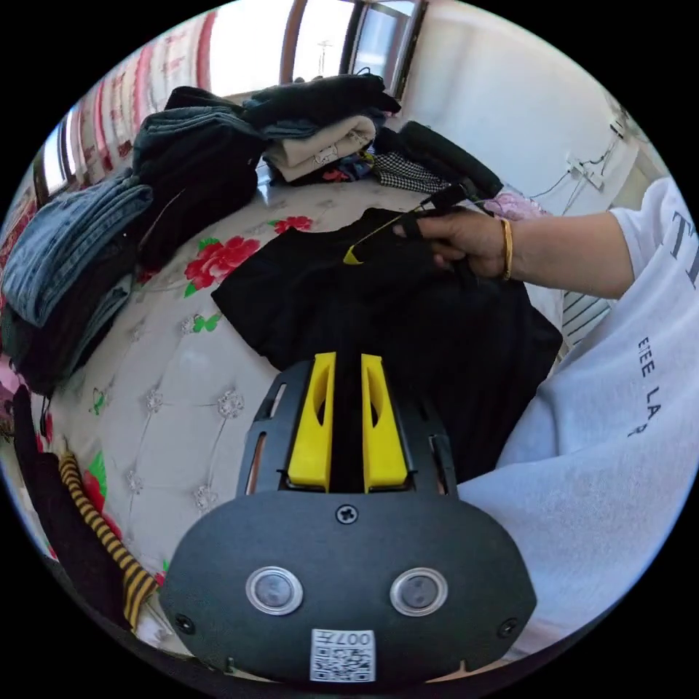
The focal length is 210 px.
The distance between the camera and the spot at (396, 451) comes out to 2.7 inches.
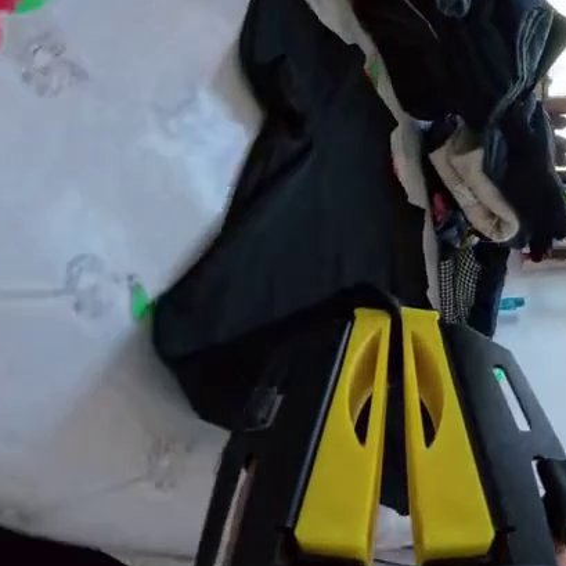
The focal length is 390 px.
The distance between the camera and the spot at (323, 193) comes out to 19.4 inches.
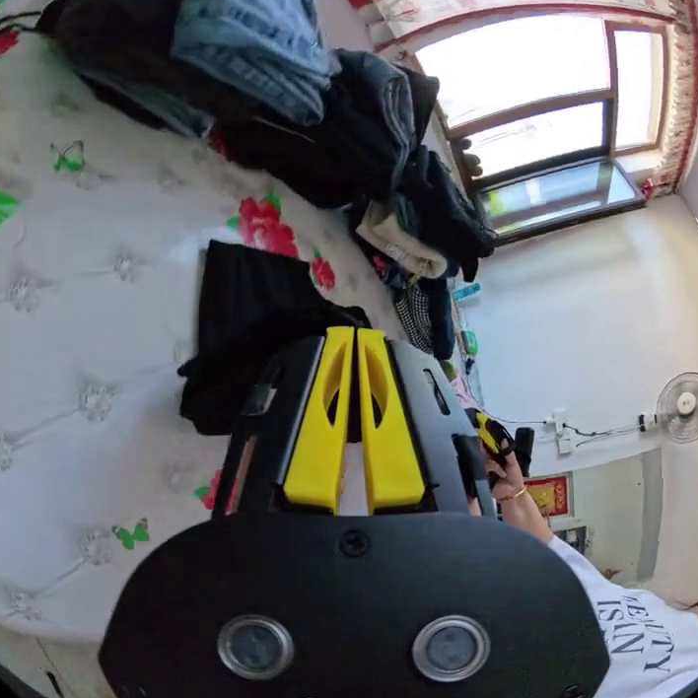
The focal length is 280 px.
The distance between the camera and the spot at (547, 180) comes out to 78.1 inches.
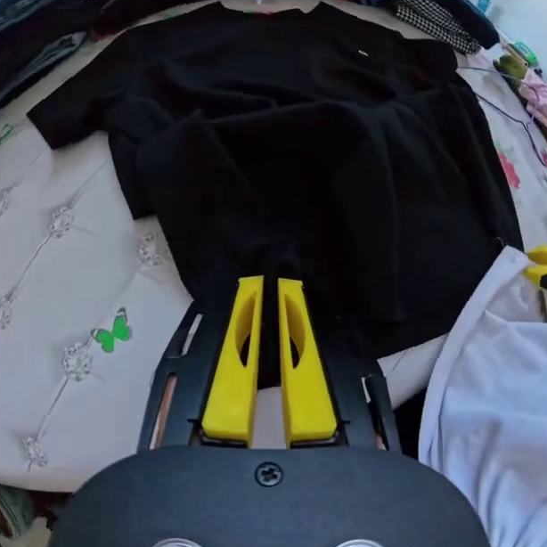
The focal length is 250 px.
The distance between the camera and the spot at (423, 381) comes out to 9.1 inches.
